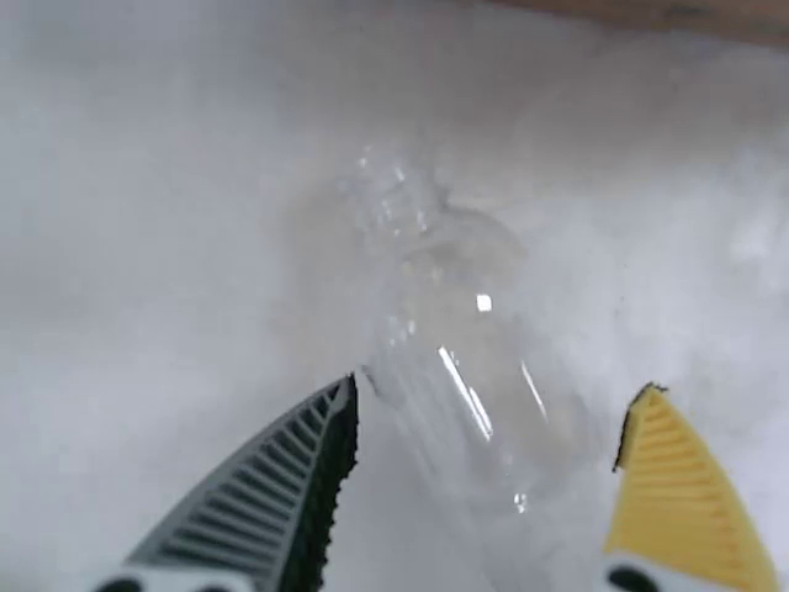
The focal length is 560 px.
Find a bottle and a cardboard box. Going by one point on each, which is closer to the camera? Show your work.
Bottle: at (488, 412), depth ≈ 15.2 cm
Cardboard box: at (760, 21), depth ≈ 12.1 cm
Compare the depths: 12.1 < 15.2
Closer to the camera: cardboard box
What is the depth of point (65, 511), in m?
0.154
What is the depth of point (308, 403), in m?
0.114
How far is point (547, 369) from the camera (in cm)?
14.9
